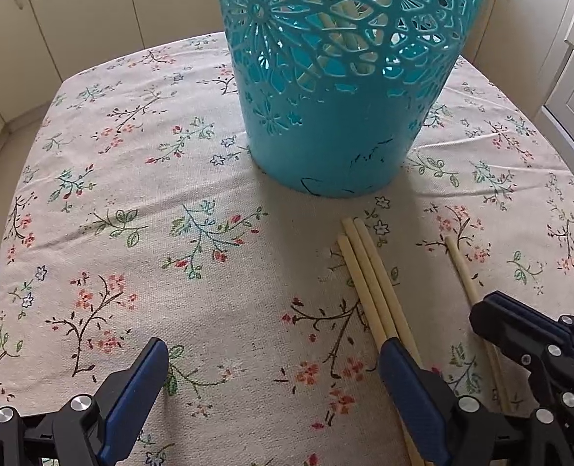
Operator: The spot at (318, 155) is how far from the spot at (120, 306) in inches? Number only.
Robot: 4.7
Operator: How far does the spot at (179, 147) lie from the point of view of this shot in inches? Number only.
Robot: 7.3
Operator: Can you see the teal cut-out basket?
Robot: yes
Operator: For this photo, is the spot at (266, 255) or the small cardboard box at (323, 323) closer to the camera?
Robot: small cardboard box not found
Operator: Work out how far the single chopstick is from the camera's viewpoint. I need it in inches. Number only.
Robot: 5.7
